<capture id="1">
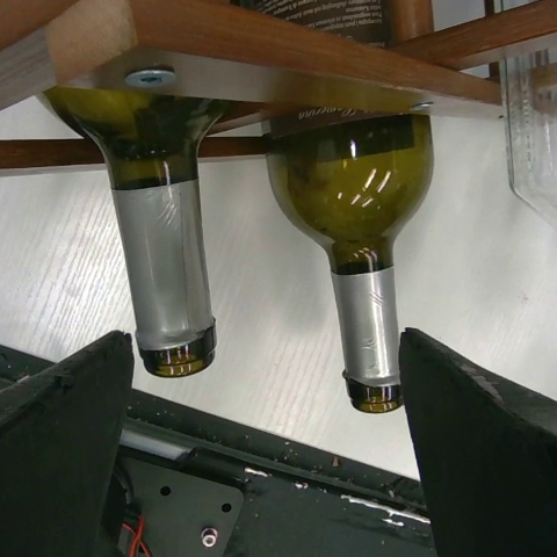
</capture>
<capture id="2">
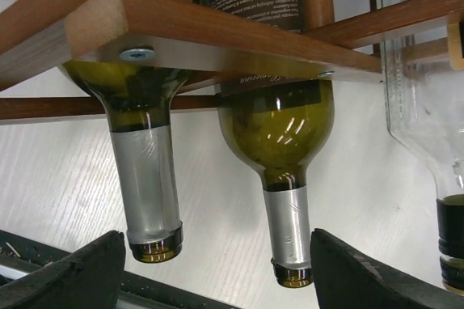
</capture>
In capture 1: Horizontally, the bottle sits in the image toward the left.
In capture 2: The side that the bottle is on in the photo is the left.
